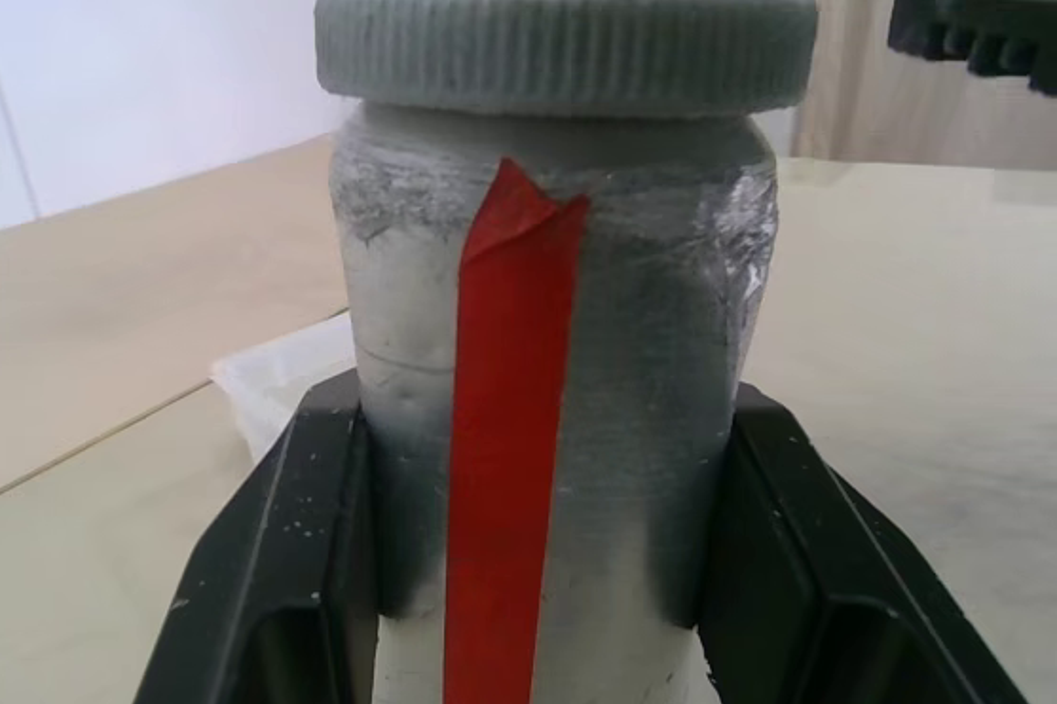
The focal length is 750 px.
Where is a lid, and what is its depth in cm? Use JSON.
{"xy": [566, 46], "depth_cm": 5.8}
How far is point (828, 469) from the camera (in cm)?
7.2
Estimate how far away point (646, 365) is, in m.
0.065
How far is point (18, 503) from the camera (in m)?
0.262
